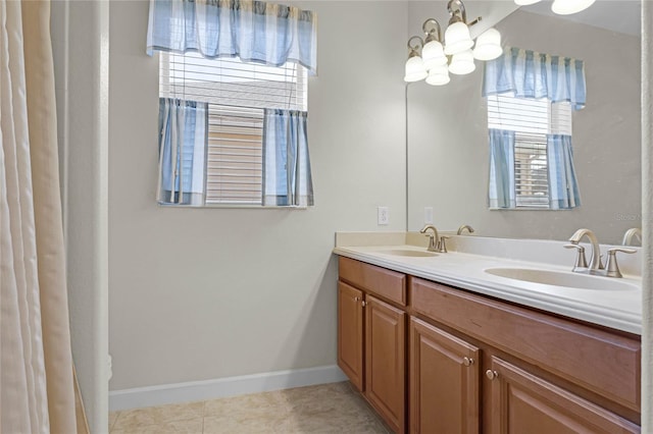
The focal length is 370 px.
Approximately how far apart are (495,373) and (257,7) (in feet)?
7.18

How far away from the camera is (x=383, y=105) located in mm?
2482

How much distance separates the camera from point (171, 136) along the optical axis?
2.02 metres

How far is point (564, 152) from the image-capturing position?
148 cm

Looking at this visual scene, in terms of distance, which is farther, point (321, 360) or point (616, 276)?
point (321, 360)

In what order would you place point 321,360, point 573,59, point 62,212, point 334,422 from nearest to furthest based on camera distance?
point 62,212 < point 573,59 < point 334,422 < point 321,360

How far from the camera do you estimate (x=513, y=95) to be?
1.75 metres

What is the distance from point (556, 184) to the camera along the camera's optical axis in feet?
4.97

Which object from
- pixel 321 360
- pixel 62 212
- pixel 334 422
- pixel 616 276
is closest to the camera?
pixel 62 212

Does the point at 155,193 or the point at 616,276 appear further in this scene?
the point at 155,193

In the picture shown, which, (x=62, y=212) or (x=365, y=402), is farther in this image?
(x=365, y=402)

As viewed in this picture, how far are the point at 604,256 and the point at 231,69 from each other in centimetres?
204

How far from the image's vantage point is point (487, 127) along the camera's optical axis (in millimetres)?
1883

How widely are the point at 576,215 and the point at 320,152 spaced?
1414 millimetres

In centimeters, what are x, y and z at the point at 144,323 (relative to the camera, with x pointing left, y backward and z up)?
(101, -204, -59)

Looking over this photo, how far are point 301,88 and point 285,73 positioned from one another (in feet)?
0.43

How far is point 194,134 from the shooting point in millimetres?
2070

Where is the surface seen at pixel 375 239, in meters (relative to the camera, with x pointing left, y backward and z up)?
(-0.33, -2.44, -0.15)

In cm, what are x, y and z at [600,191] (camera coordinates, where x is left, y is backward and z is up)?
(-100, -135, 10)

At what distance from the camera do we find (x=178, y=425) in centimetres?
185

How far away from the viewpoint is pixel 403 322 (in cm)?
157

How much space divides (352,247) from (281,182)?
0.61 metres

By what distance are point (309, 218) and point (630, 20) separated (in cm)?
170
